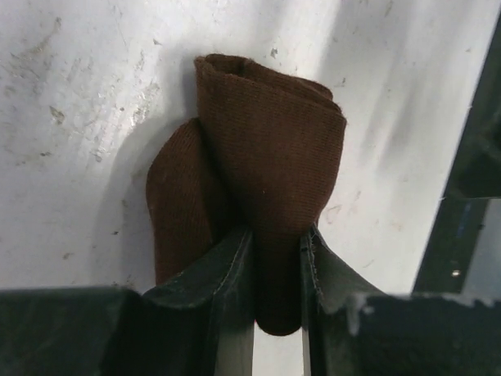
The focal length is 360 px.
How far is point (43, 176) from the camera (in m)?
0.102
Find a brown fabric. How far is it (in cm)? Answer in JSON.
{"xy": [246, 162], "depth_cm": 11.6}
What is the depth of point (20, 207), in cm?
10.0
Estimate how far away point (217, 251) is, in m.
0.101
